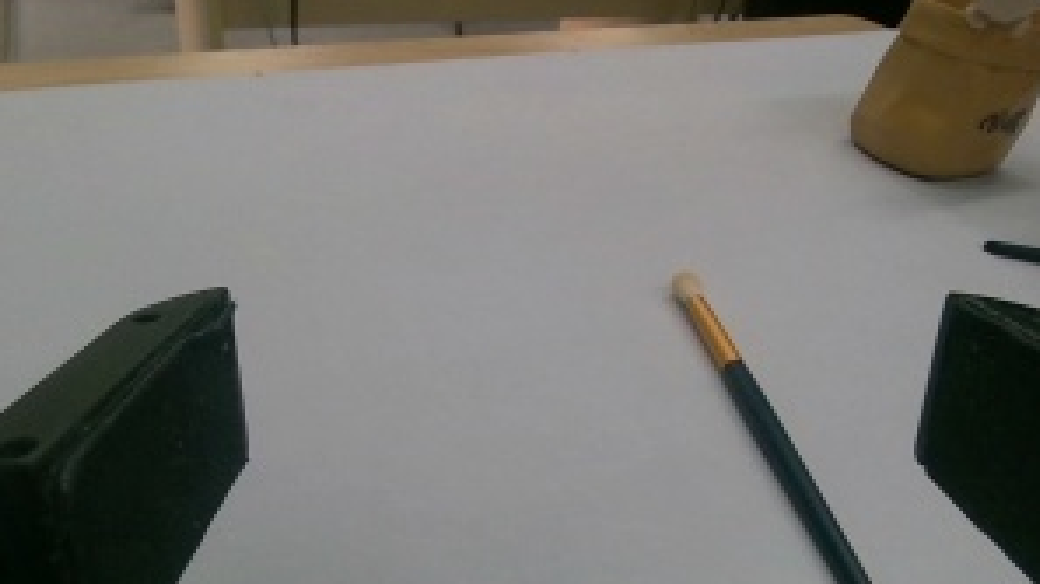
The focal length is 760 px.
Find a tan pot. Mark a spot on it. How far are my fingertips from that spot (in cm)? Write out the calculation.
Where the fingertips would meet: pixel (573, 358), depth ≈ 11.2 cm
Tan pot: pixel (943, 110), depth ≈ 36.0 cm
Ahead = object depth - fingertip depth = 36.0 - 11.2 = 24.8 cm
Right of the fingertips ≈ 20.1 cm
Down from the fingertips ≈ -10.4 cm
Straight-line distance = √(ahead² + right² + down²) = √(24.8² + 20.1² + (-10.4)²) = 33.6 cm
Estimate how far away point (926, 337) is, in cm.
26.7
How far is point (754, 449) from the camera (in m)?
0.21
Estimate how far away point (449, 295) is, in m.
0.26
